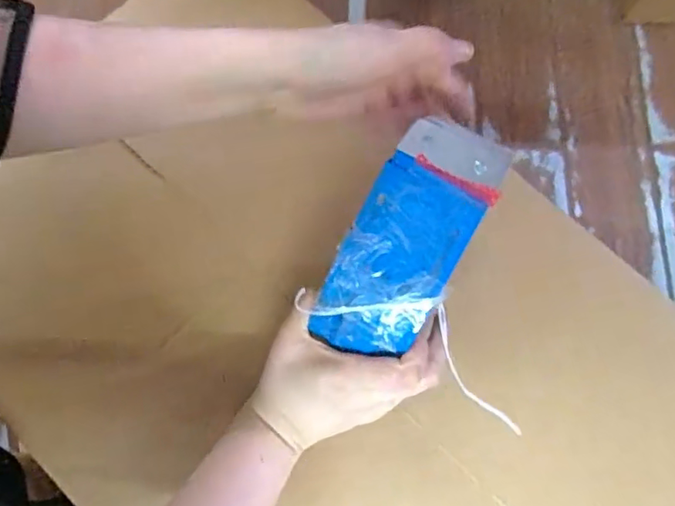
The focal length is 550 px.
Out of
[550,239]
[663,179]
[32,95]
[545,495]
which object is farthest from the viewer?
[663,179]

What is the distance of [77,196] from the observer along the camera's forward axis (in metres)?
0.442

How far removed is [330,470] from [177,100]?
272mm

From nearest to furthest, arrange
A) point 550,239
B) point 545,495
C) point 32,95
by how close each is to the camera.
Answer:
point 32,95 < point 545,495 < point 550,239

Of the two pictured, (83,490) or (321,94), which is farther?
(83,490)

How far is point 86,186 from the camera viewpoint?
0.443 metres

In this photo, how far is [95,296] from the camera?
0.431 m

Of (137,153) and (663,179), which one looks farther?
(663,179)

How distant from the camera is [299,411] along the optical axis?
354 mm

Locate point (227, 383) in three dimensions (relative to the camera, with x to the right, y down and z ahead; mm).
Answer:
(-80, 95, 404)

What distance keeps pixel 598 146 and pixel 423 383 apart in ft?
2.598

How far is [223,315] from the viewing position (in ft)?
1.398

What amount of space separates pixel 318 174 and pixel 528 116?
0.667m

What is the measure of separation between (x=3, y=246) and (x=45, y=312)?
0.207 feet

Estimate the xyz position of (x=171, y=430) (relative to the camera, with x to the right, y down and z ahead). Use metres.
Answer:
(-0.119, 0.127, 0.396)

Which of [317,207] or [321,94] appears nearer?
[321,94]

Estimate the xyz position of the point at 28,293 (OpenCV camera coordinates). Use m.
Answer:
(-0.237, 0.031, 0.425)

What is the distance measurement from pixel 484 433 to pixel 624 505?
104mm

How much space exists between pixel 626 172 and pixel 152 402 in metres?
0.882

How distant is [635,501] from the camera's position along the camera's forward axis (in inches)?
14.97

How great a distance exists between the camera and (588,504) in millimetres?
384

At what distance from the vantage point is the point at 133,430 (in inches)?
15.67

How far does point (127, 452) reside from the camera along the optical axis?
397mm
